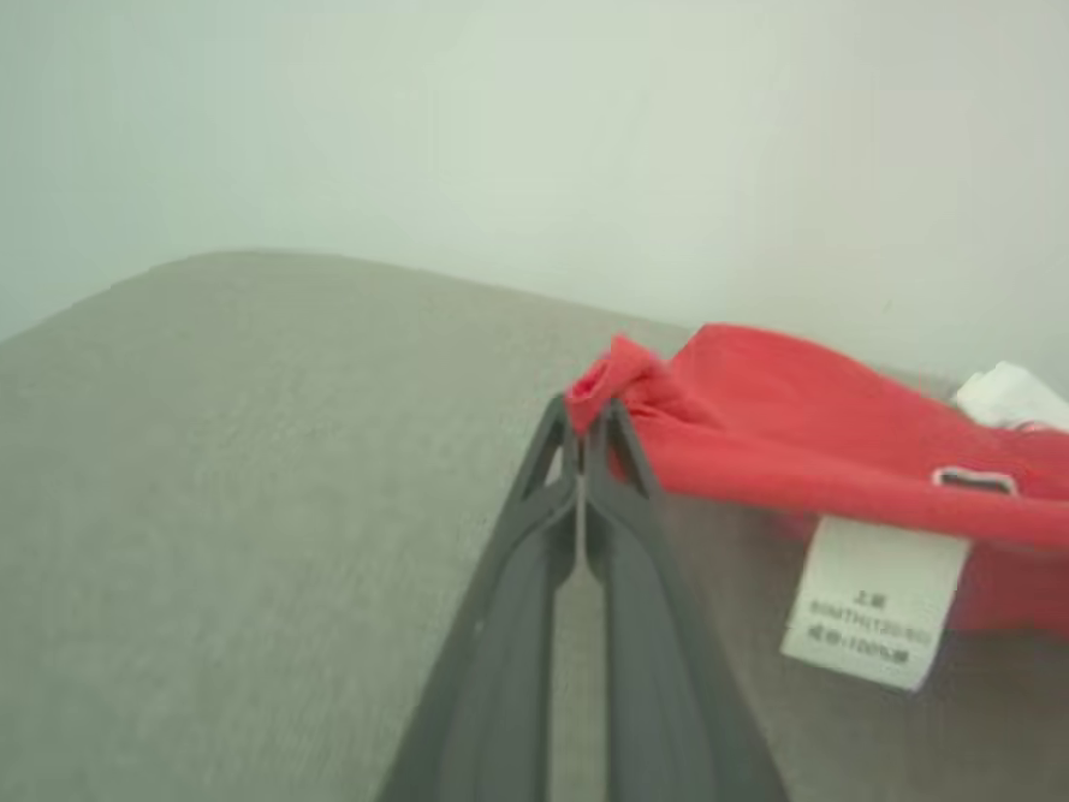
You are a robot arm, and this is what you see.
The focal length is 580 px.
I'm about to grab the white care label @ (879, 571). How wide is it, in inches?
1.1 in
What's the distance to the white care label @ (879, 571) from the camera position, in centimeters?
11.4 cm
